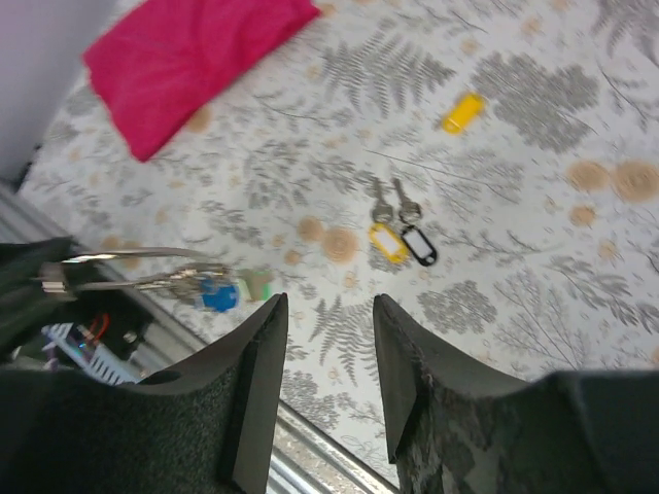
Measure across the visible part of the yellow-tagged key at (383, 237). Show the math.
True size ≈ 5.0 cm
Edges: (372, 225), (403, 260)
Apparent size = √((403 - 372)² + (260 - 225)²) = 47 px
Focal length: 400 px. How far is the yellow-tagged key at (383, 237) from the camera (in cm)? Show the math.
Distance = focal length × true size / apparent size = 400 × 5.0 / 47 = 42.6 cm
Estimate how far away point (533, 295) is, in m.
0.38
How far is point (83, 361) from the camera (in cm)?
53.9
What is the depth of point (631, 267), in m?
0.36
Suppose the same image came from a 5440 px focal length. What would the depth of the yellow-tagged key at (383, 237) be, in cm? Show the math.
Distance = focal length × true size / apparent size = 5440 × 5.0 / 47 = 578.7 cm
